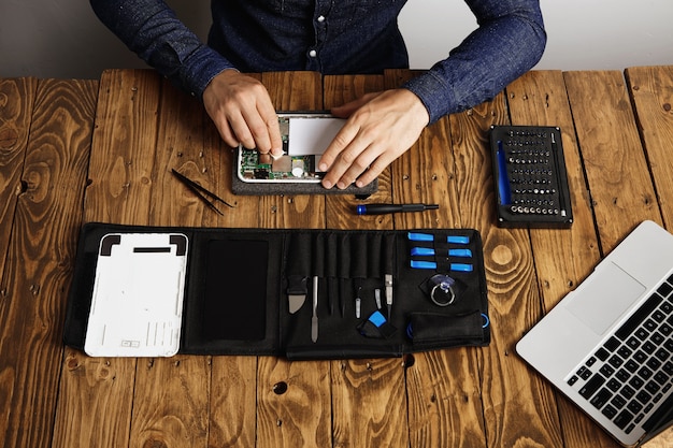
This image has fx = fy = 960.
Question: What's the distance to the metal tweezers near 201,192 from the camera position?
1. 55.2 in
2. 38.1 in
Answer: 1

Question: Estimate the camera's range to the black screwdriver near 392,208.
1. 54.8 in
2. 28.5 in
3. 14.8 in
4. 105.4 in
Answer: 1

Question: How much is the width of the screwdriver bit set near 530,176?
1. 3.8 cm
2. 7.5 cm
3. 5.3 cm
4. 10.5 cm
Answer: 4

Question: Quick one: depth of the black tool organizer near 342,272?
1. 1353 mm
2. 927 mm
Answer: 1

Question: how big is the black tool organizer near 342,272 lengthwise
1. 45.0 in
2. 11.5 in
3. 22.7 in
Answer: 3

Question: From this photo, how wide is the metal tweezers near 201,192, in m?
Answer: 0.016 m

